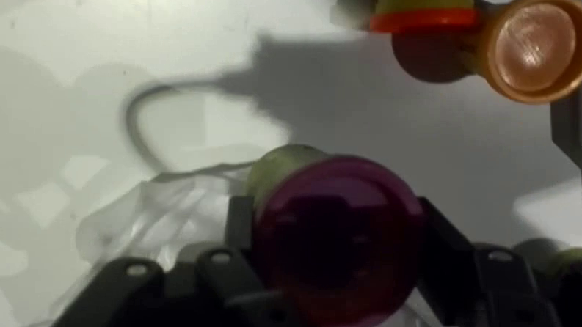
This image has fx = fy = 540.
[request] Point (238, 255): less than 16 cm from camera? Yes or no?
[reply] Yes
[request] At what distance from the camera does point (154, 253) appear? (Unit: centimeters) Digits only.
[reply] 28.4
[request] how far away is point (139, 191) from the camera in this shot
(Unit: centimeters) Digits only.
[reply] 31.5
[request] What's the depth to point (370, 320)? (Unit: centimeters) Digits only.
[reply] 15.9
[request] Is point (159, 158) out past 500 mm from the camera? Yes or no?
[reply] No
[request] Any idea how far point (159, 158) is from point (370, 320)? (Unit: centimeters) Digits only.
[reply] 19.1
